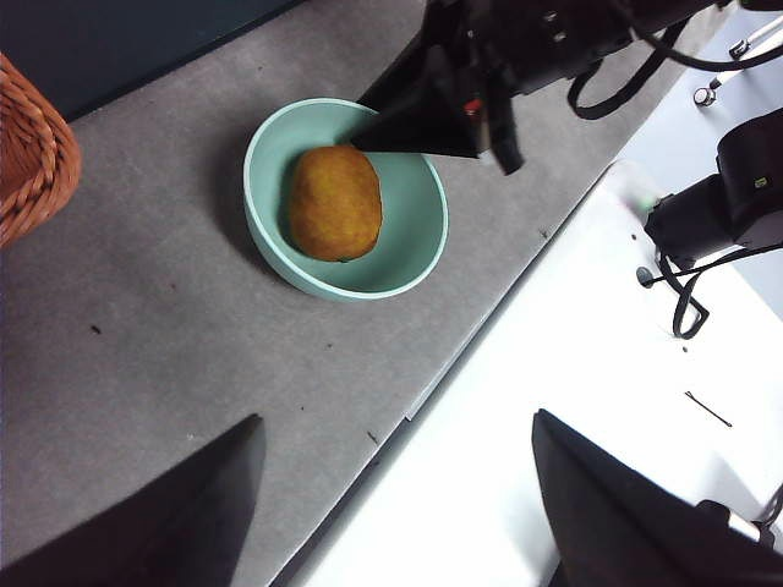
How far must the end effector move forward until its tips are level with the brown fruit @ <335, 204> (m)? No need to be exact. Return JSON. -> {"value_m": 0.20}
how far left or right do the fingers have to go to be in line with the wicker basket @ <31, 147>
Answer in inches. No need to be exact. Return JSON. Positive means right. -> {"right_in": -6}
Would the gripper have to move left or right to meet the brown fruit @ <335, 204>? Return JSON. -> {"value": "left"}
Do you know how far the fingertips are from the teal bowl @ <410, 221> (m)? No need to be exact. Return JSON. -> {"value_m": 0.24}
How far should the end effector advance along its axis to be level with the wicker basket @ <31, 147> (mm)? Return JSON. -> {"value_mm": 139}
